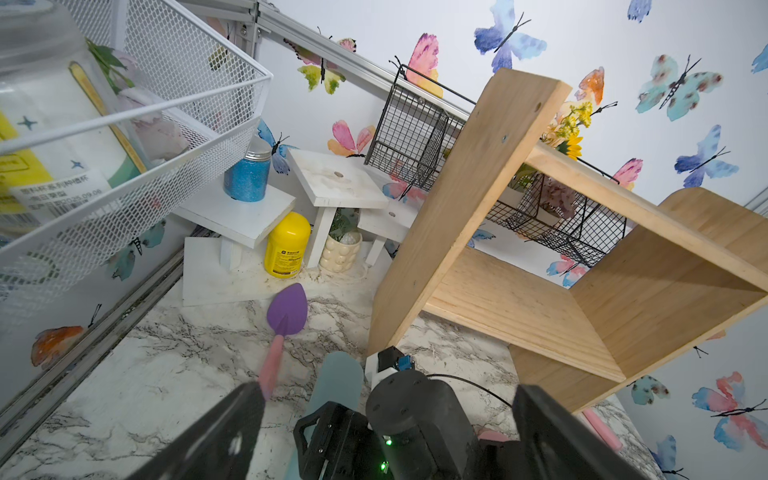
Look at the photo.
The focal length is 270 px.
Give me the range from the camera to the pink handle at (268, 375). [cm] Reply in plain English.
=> The pink handle at (268, 375) is at a depth of 39 cm.
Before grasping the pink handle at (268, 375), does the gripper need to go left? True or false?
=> True
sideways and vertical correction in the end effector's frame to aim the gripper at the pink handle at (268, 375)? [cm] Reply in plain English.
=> The alignment correction needed for the pink handle at (268, 375) in gripper coordinates is 17 cm left and 25 cm down.
